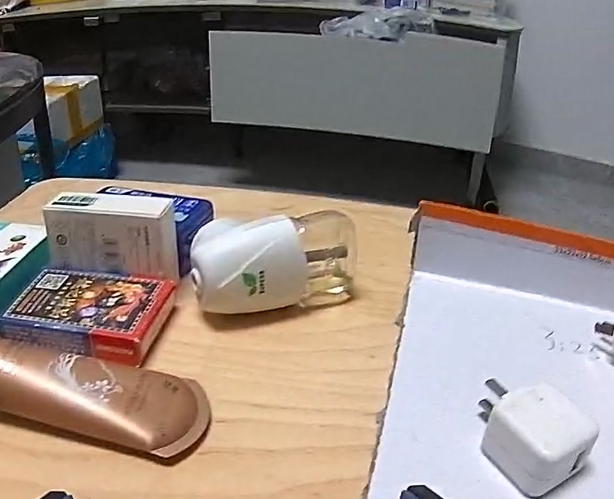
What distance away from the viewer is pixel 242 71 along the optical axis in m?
1.25

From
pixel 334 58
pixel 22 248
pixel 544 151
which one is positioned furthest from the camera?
pixel 544 151

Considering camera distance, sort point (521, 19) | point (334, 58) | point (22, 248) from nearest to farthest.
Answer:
1. point (22, 248)
2. point (334, 58)
3. point (521, 19)

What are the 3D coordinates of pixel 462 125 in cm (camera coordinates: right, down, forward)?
(32.5, -26.4, 122.8)

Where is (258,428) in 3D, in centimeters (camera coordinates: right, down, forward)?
(-2.2, 8.2, 27.1)

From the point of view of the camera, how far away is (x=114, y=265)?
0.35m

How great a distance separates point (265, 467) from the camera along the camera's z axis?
249 mm

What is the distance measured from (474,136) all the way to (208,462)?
111.4 centimetres

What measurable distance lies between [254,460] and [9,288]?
0.18 m

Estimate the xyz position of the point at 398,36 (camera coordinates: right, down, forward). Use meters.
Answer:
(0.194, -0.445, 1.203)

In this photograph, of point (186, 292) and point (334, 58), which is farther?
point (334, 58)

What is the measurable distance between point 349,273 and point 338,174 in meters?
1.17

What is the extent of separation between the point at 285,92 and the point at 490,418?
3.576 feet

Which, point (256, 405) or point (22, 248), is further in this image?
point (22, 248)

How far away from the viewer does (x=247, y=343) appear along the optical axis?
1.073 ft

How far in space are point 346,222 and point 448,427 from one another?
133 millimetres

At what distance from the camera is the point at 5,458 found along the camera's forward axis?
24.0 centimetres

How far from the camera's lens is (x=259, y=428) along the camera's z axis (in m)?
0.27

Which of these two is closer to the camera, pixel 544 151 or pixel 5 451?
pixel 5 451

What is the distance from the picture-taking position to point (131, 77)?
4.736ft

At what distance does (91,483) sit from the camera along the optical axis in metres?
0.23

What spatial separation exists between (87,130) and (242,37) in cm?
42.6

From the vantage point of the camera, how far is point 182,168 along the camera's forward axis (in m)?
1.53
